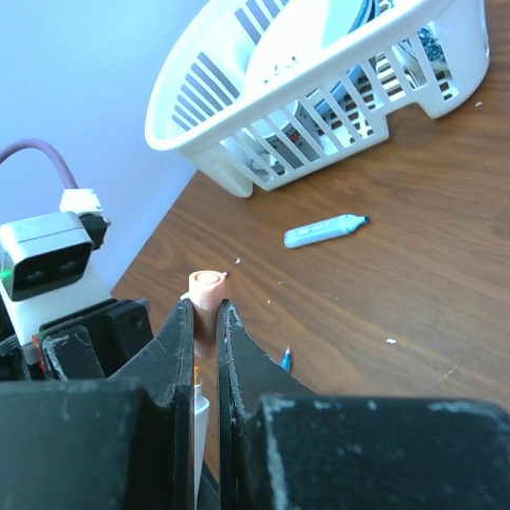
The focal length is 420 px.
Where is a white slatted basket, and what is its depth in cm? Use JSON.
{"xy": [404, 77], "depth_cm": 39.6}
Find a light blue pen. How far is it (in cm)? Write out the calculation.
Pixel: (335, 227)
Edge pixels: (283, 242), (369, 217)
Size in the image = √((369 − 283)² + (242 − 217)²) = 90 px
Real size ≈ 10.1 cm
Depth = focal length × real size / size in the image = 420 × 10.1 / 90 = 47.1 cm
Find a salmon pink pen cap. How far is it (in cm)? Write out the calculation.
Pixel: (205, 286)
Edge pixels: (206, 271), (206, 358)
Size in the image = 358 − 271 = 87 px
Real size ≈ 3.0 cm
Depth = focal length × real size / size in the image = 420 × 3.0 / 87 = 14.5 cm
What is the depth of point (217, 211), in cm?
64.0
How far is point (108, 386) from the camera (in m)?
0.03
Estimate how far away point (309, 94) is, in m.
0.42
